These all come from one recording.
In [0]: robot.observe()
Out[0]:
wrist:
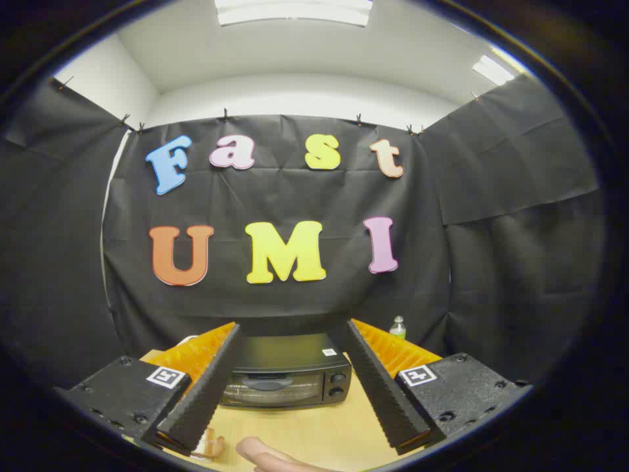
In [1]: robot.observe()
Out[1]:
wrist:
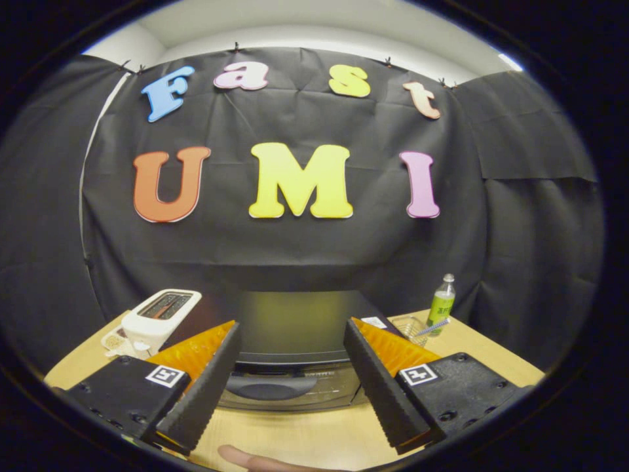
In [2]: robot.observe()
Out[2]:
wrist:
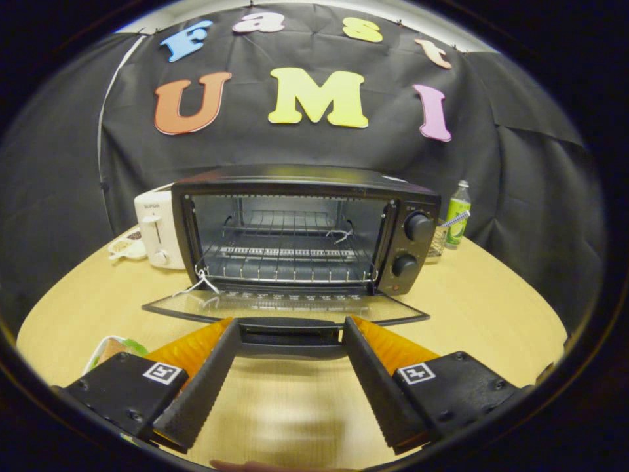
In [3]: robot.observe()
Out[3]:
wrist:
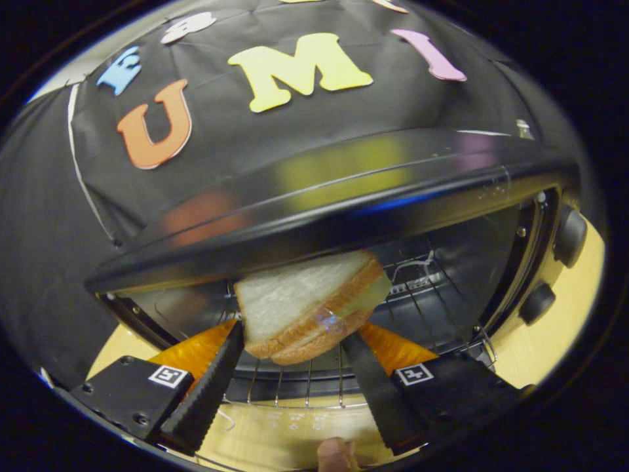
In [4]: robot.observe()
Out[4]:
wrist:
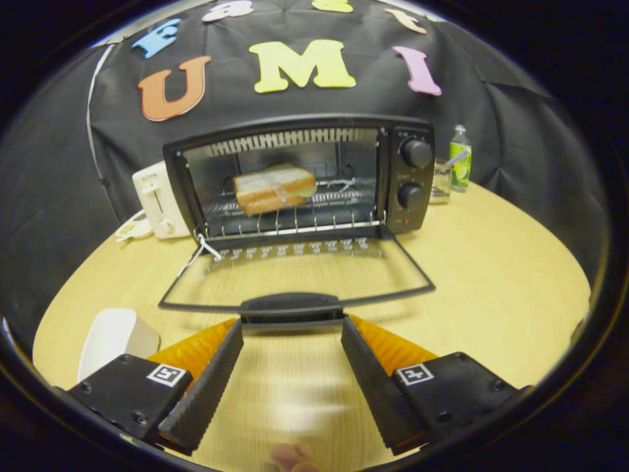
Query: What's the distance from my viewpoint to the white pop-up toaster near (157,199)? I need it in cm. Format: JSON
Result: {"answer_cm": 29.0}
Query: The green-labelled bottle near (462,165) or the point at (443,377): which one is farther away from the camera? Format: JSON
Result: {"answer": "green-labelled bottle near (462,165)"}
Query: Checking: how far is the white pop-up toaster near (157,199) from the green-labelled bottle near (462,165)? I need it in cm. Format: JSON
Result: {"answer_cm": 67.1}
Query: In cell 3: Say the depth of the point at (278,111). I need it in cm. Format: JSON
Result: {"answer_cm": 45.0}
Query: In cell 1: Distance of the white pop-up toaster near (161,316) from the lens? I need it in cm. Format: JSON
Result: {"answer_cm": 29.6}
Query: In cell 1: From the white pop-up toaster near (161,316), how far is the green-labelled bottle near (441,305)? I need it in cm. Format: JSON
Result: {"answer_cm": 63.5}
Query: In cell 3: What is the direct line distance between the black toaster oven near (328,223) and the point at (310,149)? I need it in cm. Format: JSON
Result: {"answer_cm": 49.0}
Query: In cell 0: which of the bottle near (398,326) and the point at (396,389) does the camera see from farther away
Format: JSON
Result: {"answer": "bottle near (398,326)"}
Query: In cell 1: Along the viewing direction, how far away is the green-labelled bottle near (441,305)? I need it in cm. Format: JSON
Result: {"answer_cm": 45.7}
